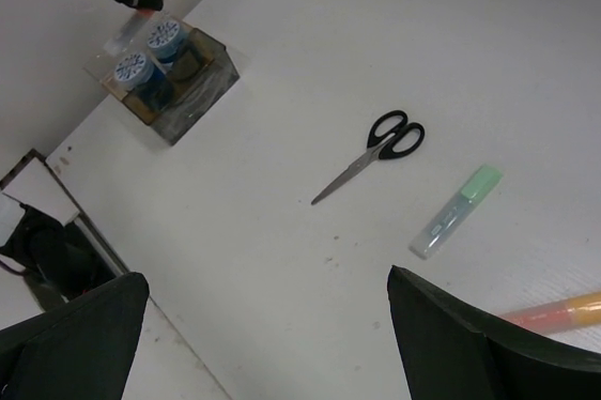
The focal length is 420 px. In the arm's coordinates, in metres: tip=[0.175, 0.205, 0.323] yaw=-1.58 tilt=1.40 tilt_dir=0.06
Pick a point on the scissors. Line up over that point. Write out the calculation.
Scissors: pixel (380, 143)
Going straight down, the gripper lands at: (388, 392)
Gap right in the picture ≈ 0.027 m
Gap up in the picture ≈ 0.276 m
Picture right, in the arm's axes = (cos(yaw), sin(yaw)) = (cos(-1.58), sin(-1.58)) = (-0.009, -1.000)
Picture up, in the arm's axes = (-sin(yaw), cos(yaw)) = (1.000, -0.009)
Move = gap right × picture right + gap up × picture up = 0.027 × (-0.009, -1.000) + 0.276 × (1.000, -0.009) = (0.276, -0.029) m
Goal = tip + move = (0.175, 0.205) + (0.276, -0.029) = (0.451, 0.176) m
Length of the move = √(0.276² + (-0.029)²) = 0.278 m
Lined up before moving (within 0.02 m)? 0.278 ≥ 0.02, so no
